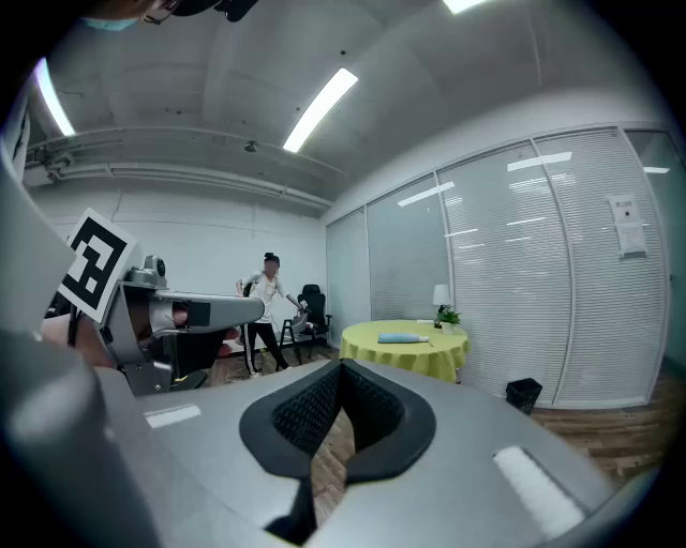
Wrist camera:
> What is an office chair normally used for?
Sitting at a desk
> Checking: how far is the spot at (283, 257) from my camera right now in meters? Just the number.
2.82
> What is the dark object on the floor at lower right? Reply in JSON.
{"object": "trash bin"}
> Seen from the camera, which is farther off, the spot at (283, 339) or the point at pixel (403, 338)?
spot at (283, 339)
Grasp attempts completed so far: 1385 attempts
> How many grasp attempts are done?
So far, 1385 grasp attempts have been completed.
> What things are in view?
Gripper, round table, lamp, plant, person, office chair, bin, glass partition, ceiling lights
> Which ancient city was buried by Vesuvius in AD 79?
Pompeii
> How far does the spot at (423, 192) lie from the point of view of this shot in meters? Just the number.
1.65
